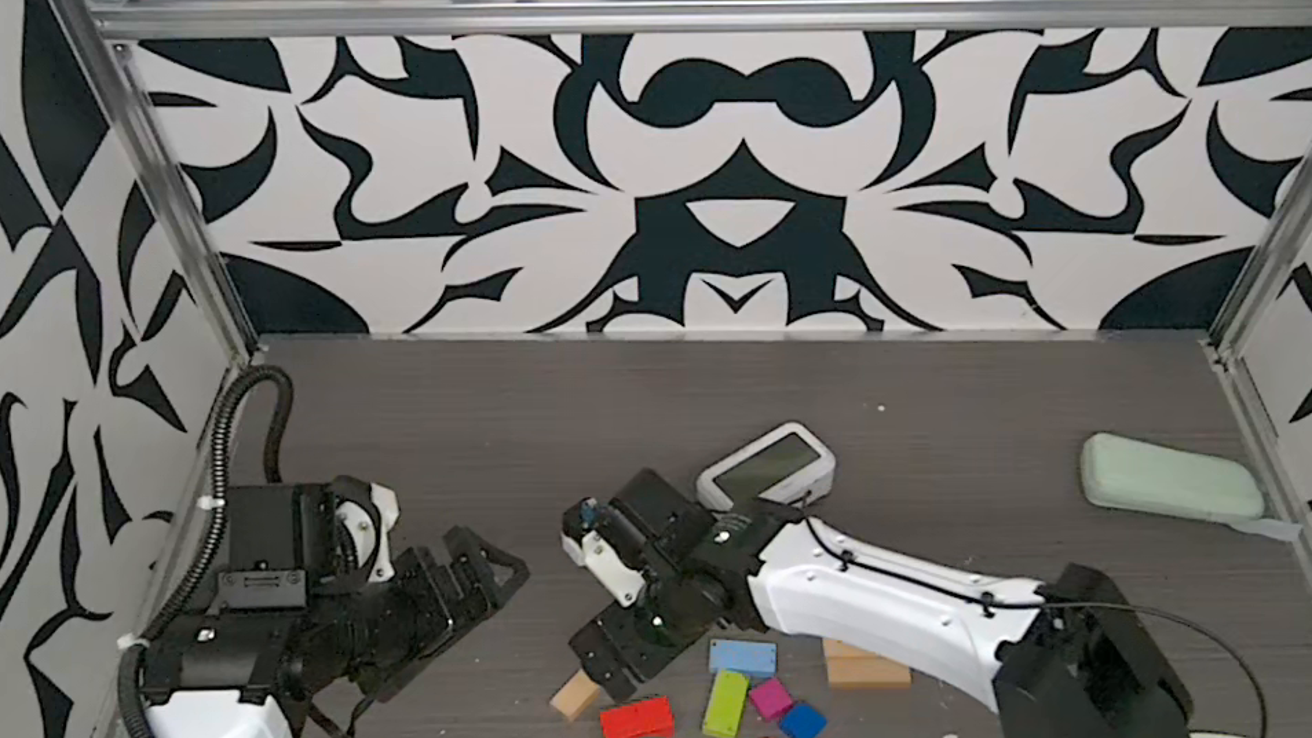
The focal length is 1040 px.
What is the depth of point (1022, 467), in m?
1.098
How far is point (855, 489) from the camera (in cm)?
109.1
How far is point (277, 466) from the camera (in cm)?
71.0
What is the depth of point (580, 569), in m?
0.859
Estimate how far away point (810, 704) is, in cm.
93.9
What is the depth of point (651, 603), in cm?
79.3
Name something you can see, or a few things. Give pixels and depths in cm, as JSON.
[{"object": "pale green case", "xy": [1118, 471], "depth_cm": 108.7}, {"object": "red block", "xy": [633, 722], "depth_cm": 90.4}, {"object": "blue cube block", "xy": [803, 722], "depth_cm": 93.0}, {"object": "lime green block", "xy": [726, 702], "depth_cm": 93.2}]
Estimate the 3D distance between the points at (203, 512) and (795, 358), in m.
0.690
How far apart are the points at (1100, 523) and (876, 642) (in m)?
0.551
